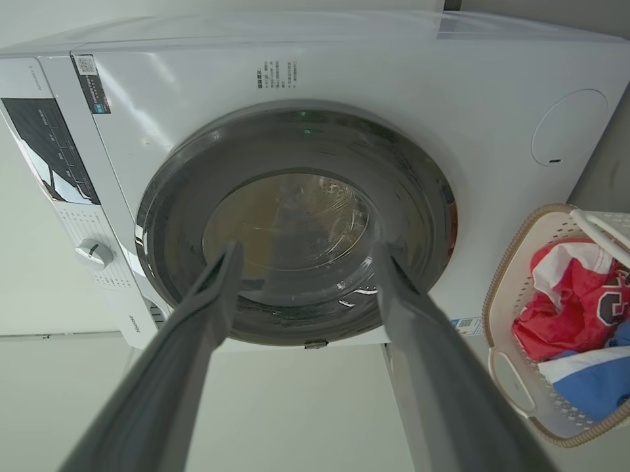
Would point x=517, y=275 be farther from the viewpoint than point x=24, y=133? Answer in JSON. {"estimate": true}
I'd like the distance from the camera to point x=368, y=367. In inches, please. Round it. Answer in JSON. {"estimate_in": 57}
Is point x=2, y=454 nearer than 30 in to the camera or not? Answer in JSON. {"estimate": false}
